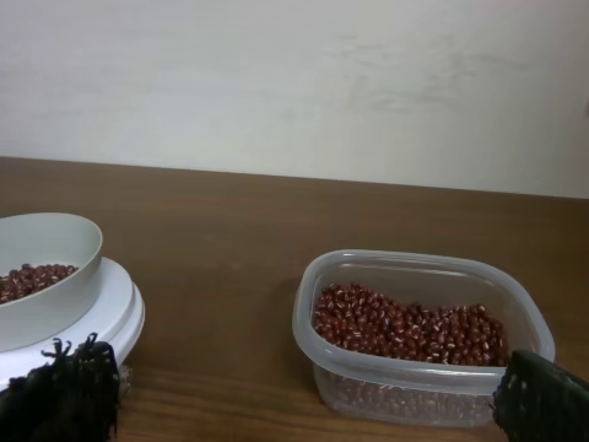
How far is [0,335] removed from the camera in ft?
0.835

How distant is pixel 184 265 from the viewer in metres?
0.423

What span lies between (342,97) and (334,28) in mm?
90

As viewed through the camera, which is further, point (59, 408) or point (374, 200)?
point (374, 200)

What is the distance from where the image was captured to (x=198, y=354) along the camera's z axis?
0.318 m

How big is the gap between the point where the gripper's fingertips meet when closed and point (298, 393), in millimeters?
212

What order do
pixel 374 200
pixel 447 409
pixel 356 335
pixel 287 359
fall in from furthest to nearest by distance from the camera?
pixel 374 200, pixel 287 359, pixel 356 335, pixel 447 409

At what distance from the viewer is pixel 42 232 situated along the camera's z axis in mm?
335

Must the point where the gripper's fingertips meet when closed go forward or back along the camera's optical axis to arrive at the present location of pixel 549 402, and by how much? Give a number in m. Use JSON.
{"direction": "back", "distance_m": 0.020}

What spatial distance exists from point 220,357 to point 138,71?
45.4 cm

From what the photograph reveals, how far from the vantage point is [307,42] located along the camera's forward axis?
536mm

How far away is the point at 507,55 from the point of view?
1.659ft

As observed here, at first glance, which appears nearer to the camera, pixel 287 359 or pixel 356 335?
pixel 356 335

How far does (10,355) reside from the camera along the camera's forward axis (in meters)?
0.264

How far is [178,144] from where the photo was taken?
630mm

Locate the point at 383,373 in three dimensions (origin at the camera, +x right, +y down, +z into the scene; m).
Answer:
(0.049, 0.084, 0.218)

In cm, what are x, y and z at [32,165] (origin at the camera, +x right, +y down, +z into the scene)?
(-41.6, -8.9, 65.1)

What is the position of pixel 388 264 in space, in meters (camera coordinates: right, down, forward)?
(0.074, 0.034, 0.309)

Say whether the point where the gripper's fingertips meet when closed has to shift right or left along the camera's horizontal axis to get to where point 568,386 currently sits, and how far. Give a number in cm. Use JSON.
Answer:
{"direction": "right", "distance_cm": 4.6}

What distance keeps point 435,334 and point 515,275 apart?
19.0 cm

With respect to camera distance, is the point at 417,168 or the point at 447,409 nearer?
the point at 447,409

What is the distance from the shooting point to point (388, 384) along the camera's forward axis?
0.715 ft

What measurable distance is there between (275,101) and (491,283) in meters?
0.403

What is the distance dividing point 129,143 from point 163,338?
16.00 inches

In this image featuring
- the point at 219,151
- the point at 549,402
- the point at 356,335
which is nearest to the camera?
the point at 549,402

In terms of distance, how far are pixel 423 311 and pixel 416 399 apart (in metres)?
0.081

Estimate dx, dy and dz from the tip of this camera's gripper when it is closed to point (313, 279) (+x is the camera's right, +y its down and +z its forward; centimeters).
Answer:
(0.9, 0.7, 19.1)
